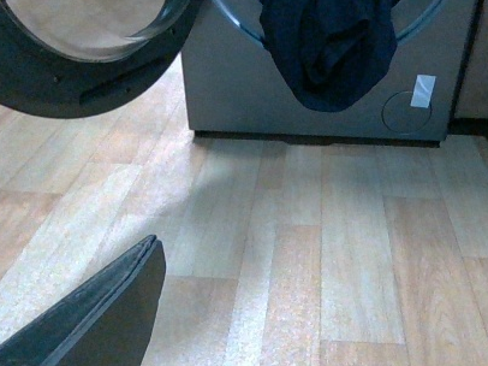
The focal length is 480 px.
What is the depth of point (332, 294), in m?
0.798
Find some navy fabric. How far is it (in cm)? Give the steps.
Pixel: (327, 25)
Edge pixels: (271, 51), (392, 26)
Size in the image = √((392 - 271)² + (51 - 26)²) = 124 px
True size ≈ 25.7 cm
Distance from the camera = focal length · true size / size in the image = 480 · 25.7 / 124 = 99.5 cm
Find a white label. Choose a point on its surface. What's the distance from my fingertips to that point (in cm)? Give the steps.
Where the fingertips would meet: at (358, 252), depth ≈ 10.2 cm
White label: at (426, 81), depth ≈ 111.7 cm
Forward = object depth - fingertip depth = 111.7 - 10.2 = 101.5 cm
Right of the fingertips ≈ 26.0 cm
Down from the fingertips ≈ -21.4 cm
Distance = √(forward² + right² + down²) = √(101.5² + 26.0² + (-21.4)²) = 106.9 cm
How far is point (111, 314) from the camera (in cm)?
7.9
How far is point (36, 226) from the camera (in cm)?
88.2
